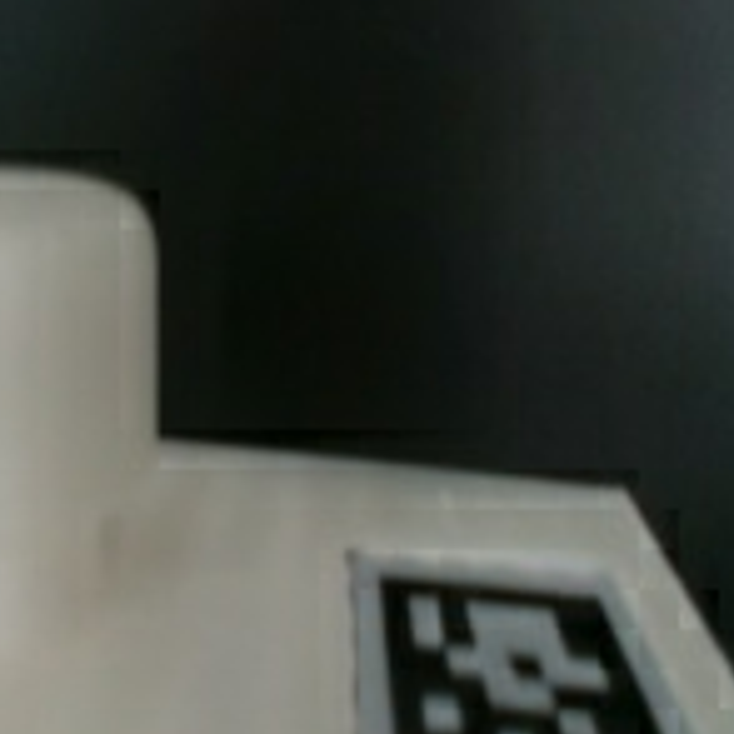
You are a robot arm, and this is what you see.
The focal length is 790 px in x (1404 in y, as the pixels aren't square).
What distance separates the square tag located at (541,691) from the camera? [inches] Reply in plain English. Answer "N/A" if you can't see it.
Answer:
The square tag located at (541,691) sits 2.4 inches from the camera.
